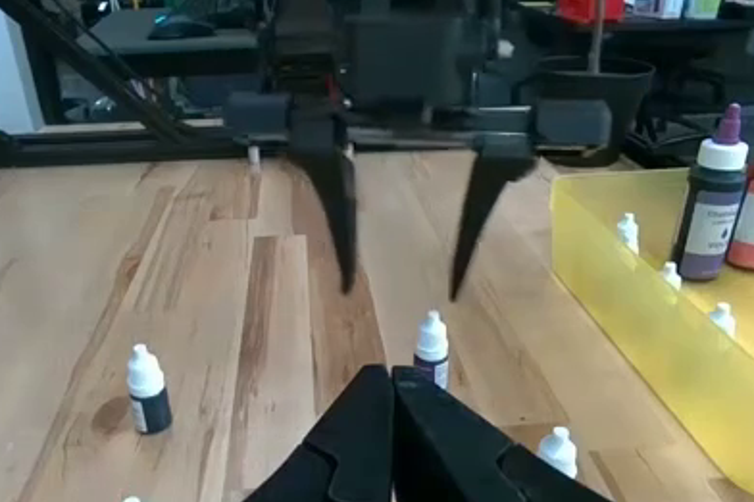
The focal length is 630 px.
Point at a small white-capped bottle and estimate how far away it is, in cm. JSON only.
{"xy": [433, 331], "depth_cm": 33.2}
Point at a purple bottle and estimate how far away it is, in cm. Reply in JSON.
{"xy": [716, 175], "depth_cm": 41.3}
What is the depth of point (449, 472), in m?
0.068
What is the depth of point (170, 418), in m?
0.332
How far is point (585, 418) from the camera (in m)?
0.325
